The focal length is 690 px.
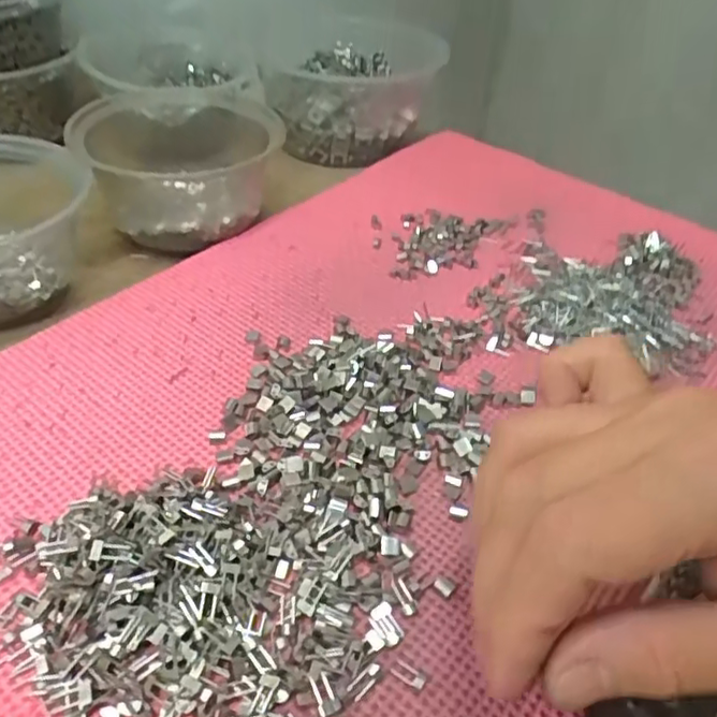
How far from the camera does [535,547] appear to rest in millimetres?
160

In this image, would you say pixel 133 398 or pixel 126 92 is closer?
pixel 133 398

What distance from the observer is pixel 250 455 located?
26.8 cm

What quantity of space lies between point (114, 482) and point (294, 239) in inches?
7.39

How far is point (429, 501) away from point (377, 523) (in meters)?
0.025

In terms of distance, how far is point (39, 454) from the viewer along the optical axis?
267 millimetres

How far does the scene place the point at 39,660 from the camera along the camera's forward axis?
204 millimetres

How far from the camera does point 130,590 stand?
0.700ft

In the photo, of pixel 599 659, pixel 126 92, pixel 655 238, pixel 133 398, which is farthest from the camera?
pixel 126 92

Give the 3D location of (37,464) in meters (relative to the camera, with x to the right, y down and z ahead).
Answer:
(-0.122, 0.040, 0.263)

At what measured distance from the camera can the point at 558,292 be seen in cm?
35.5

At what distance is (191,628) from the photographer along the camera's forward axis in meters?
0.208

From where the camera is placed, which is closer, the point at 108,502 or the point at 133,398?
the point at 108,502

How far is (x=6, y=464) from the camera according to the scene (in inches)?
10.33

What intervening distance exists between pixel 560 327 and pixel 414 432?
0.105 meters

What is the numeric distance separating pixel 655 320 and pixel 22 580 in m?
0.303

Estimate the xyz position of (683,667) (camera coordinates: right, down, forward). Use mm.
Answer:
(73, 70, 157)

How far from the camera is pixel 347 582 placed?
9.17 inches

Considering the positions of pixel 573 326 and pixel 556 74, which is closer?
pixel 573 326

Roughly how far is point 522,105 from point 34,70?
44.5 cm

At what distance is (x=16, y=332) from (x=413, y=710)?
25.5 centimetres

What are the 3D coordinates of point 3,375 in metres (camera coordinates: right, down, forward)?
(-0.153, 0.007, 0.298)

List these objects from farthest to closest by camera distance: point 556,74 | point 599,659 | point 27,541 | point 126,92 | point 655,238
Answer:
1. point 556,74
2. point 126,92
3. point 655,238
4. point 27,541
5. point 599,659
